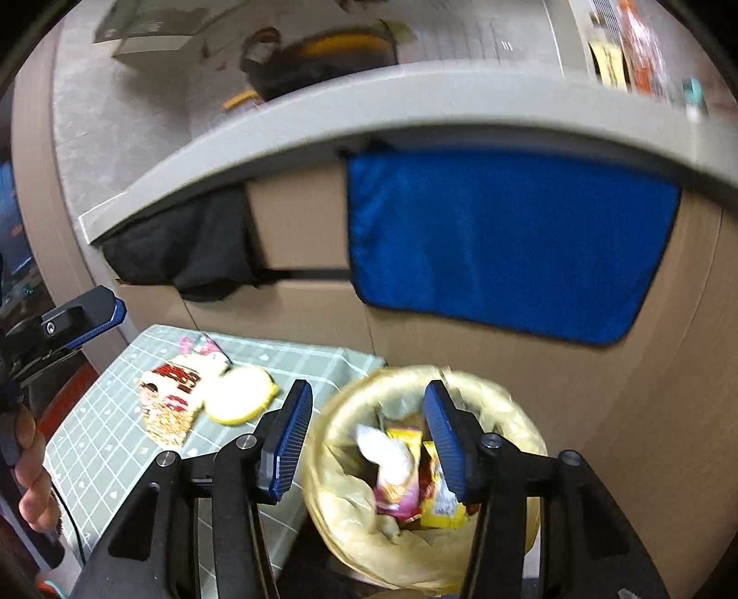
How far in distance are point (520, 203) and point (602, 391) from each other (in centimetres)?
31.8

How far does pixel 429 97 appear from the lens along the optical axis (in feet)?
0.604

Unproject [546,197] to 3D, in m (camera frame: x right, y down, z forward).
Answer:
(0.168, -0.107, 0.212)

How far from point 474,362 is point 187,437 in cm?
41.3

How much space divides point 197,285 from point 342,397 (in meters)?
0.343

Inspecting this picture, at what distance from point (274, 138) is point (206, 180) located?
0.166m

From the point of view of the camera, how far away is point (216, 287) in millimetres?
435

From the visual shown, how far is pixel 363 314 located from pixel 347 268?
69 mm

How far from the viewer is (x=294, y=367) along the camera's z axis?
40.0 cm

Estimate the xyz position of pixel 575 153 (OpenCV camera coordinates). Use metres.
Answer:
(0.192, -0.147, 0.178)

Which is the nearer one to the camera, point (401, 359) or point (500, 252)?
point (500, 252)

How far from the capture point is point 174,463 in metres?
0.061

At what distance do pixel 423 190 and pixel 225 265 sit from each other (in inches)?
11.22

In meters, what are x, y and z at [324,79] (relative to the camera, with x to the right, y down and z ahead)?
(-0.080, -0.433, 0.394)

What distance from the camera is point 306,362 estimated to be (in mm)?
408

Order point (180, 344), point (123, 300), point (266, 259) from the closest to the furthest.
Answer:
point (266, 259) → point (180, 344) → point (123, 300)

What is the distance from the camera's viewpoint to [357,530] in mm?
181

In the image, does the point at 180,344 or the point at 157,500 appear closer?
the point at 157,500

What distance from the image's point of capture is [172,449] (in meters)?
0.287

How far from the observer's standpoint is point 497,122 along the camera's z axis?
0.184 m

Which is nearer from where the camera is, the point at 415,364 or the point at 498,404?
the point at 498,404

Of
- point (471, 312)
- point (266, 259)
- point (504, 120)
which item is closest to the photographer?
point (504, 120)

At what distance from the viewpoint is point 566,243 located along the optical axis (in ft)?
0.742
